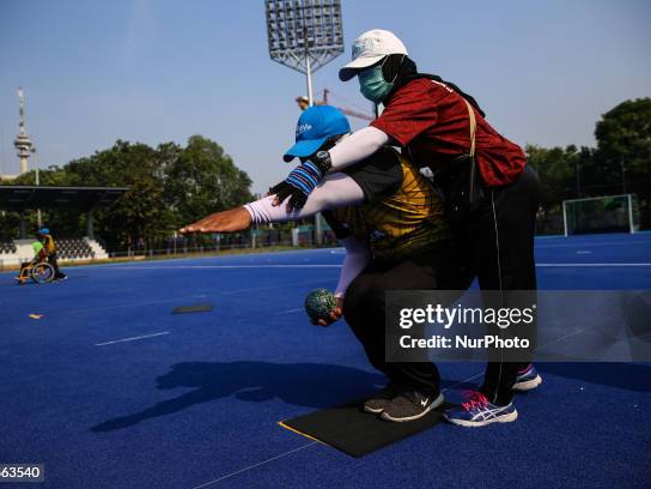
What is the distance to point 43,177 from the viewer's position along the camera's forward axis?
193 ft

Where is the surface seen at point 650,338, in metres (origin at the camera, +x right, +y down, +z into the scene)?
(2.88, 0.83, 4.13)

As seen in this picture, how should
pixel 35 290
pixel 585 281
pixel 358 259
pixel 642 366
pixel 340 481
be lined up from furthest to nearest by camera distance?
pixel 35 290 > pixel 585 281 > pixel 642 366 > pixel 358 259 > pixel 340 481

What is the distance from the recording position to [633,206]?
3525cm

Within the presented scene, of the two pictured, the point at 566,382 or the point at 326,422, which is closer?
the point at 326,422

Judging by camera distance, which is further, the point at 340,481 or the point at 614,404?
the point at 614,404

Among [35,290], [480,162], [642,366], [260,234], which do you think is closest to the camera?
[480,162]

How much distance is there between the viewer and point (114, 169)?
54.7m

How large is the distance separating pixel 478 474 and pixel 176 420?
1.90 m

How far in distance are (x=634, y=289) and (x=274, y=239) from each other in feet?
167

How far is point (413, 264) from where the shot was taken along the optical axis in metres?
2.69

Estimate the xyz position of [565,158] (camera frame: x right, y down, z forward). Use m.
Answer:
(25.75, -9.19, 49.84)

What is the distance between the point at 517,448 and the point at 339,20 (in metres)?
40.8

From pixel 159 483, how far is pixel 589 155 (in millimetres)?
52903

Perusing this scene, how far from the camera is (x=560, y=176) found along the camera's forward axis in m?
46.2

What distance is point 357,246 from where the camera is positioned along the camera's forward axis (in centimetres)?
297

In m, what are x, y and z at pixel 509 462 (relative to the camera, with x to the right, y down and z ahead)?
(0.86, 1.01, 2.17)

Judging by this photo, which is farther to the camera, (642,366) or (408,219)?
(642,366)

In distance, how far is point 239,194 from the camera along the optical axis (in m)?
62.9

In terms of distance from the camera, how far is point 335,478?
2104 millimetres

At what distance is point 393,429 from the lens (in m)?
2.62

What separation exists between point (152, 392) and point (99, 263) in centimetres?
3477

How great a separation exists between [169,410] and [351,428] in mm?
1369
